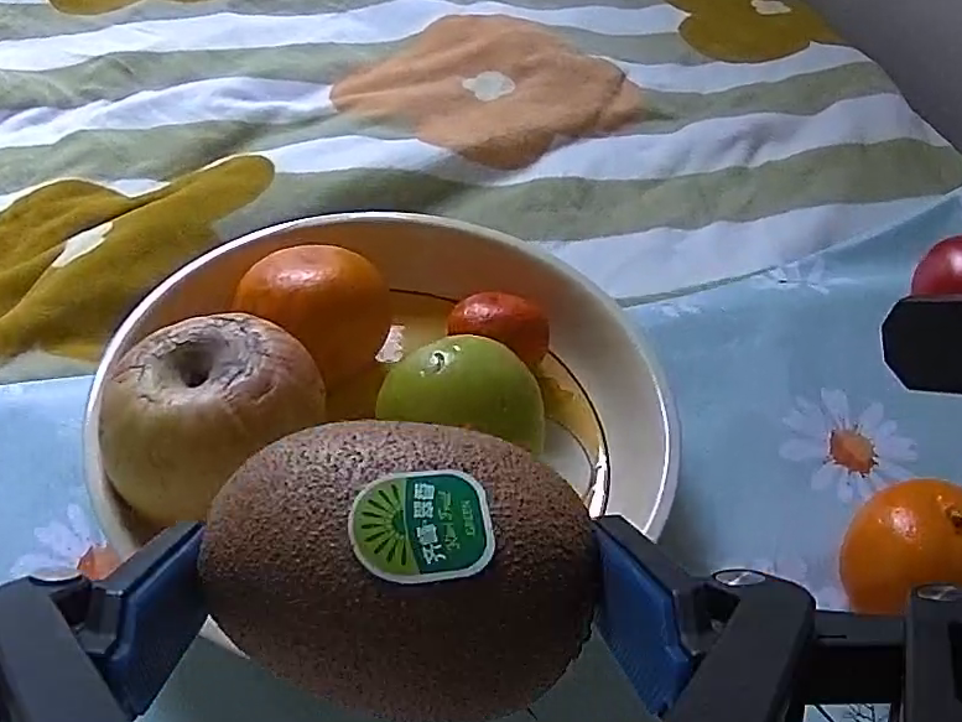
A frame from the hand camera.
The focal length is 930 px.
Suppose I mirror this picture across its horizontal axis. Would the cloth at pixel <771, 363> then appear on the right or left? right
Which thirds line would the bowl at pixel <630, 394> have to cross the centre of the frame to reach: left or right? left
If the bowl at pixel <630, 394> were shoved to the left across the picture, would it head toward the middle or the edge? the middle
